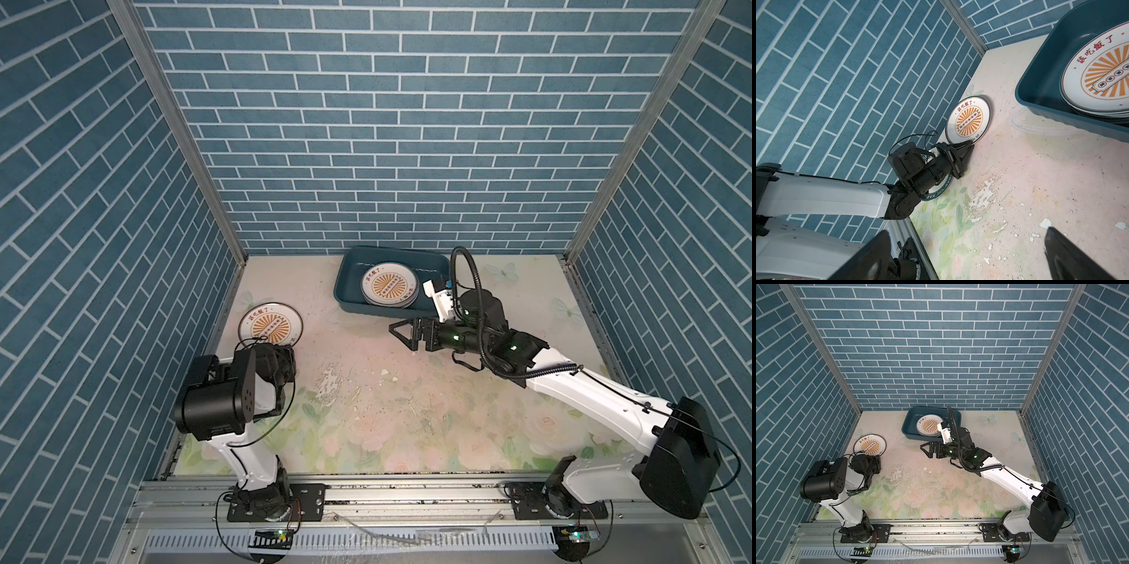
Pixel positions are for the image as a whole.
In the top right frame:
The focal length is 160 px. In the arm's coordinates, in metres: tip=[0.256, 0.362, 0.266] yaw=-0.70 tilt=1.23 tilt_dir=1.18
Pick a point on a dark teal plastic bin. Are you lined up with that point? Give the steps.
Dark teal plastic bin: at (1035, 80)
Going straight down, the gripper lands at: (1068, 259)
Gap right in the image ~ 0.064 m (as if seen from straight overhead; perspective puts the point's pixel left of the landing spot)
Gap up in the image ~ 0.331 m
Image right, in the arm's axes = (cos(yaw), sin(yaw)) = (cos(-0.70), sin(-0.70)) = (0.765, -0.644)
Image up, in the arm's axes = (-sin(yaw), cos(yaw)) = (0.644, 0.765)
Move = gap right * image right + gap up * image up = 0.064 * (0.765, -0.644) + 0.331 * (0.644, 0.765) = (0.262, 0.212) m
Goal = tip + move = (0.256, 0.362) + (0.262, 0.212) = (0.518, 0.574) m
Length of the move = sqrt(0.262**2 + 0.212**2) = 0.337 m
Lined up (within 0.02 m)? 0.337 >= 0.02, so no
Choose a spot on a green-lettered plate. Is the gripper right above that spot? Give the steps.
Green-lettered plate: at (938, 194)
Going straight down, the gripper lands at: (1068, 259)
Gap right in the image ~ -0.309 m
Gap up in the image ~ 0.175 m
Image right, in the arm's axes = (cos(yaw), sin(yaw)) = (cos(-0.70), sin(-0.70)) = (0.765, -0.644)
Image up, in the arm's axes = (-sin(yaw), cos(yaw)) = (0.644, 0.765)
Move = gap right * image right + gap up * image up = -0.309 * (0.765, -0.644) + 0.175 * (0.644, 0.765) = (-0.124, 0.333) m
Goal = tip + move = (0.256, 0.362) + (-0.124, 0.333) = (0.132, 0.695) m
Length of the move = sqrt((-0.124)**2 + 0.333**2) = 0.355 m
Lined up (within 0.02 m)? 0.355 >= 0.02, so no
